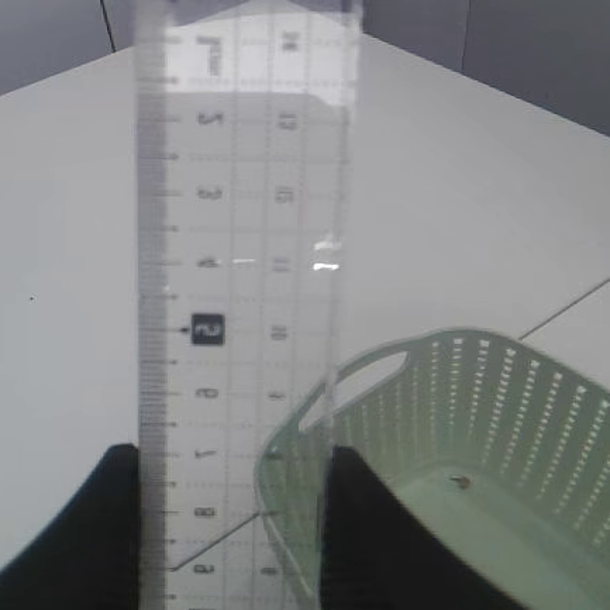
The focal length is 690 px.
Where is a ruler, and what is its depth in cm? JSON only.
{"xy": [248, 85], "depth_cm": 10.0}
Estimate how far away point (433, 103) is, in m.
0.648
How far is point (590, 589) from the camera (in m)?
0.324
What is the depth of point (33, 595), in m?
0.076
